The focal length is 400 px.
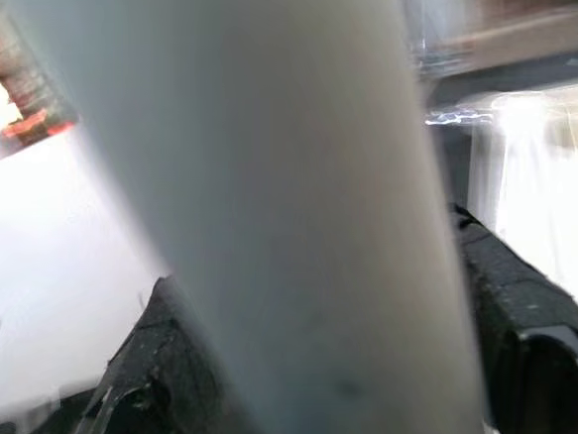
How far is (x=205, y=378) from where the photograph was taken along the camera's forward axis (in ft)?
0.225

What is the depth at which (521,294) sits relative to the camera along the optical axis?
6.1 cm

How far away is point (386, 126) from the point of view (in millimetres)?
50

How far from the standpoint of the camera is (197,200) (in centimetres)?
5.3

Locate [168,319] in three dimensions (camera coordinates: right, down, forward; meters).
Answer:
(-0.020, 0.017, 0.067)

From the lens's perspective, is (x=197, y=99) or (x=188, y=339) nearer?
(x=197, y=99)

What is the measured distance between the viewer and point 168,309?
0.070 m

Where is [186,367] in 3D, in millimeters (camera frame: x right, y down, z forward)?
(-16, 24, 65)

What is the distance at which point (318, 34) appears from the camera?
44mm

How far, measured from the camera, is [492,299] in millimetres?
61

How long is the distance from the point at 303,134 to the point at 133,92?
0.021 metres

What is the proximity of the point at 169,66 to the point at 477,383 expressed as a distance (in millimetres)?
64

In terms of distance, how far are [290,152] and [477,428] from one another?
0.055 metres

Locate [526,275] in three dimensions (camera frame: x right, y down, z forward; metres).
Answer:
(0.038, 0.009, 0.065)

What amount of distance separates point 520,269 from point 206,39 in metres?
0.059

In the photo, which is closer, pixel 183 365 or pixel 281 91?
pixel 281 91

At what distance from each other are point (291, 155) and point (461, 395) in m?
0.047

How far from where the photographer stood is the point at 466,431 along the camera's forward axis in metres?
0.065

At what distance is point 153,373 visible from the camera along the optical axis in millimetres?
59

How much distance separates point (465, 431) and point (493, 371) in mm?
11
